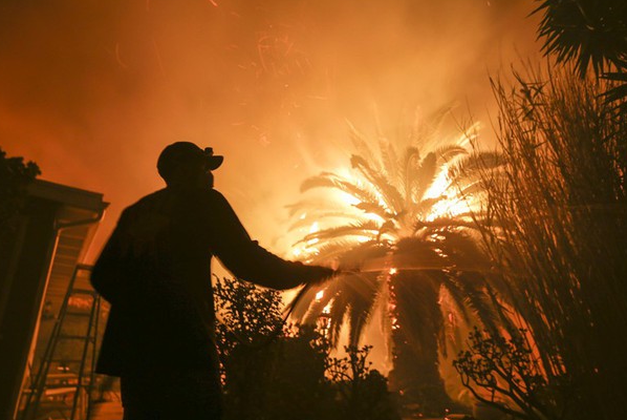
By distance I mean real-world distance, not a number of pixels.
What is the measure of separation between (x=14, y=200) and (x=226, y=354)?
3261mm

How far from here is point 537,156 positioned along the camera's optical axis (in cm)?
503

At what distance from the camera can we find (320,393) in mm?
7700

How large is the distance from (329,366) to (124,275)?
761 cm

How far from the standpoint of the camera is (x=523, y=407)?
560cm

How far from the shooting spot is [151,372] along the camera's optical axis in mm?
1408

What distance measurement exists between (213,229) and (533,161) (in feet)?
15.1

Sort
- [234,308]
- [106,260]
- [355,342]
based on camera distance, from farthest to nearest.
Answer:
[355,342], [234,308], [106,260]

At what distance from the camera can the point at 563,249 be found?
473 centimetres

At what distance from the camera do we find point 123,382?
4.79ft

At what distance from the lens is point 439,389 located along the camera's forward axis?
1303 cm

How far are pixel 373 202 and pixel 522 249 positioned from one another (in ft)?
26.2

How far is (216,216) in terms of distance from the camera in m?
1.63

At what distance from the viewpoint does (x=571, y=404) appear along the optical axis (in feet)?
16.1

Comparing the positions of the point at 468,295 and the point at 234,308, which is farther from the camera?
the point at 468,295

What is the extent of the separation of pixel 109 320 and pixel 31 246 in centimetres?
600

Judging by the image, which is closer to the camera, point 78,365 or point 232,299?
point 232,299

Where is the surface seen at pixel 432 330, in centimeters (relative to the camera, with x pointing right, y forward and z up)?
(327, 1133, -330)

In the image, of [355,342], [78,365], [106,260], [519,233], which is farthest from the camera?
[78,365]

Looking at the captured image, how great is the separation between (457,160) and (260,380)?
933 centimetres

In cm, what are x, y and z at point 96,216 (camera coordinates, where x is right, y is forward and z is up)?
(-359, 685, -11)

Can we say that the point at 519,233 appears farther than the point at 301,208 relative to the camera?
No

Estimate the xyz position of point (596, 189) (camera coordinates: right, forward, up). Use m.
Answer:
(3.30, 4.79, 0.24)
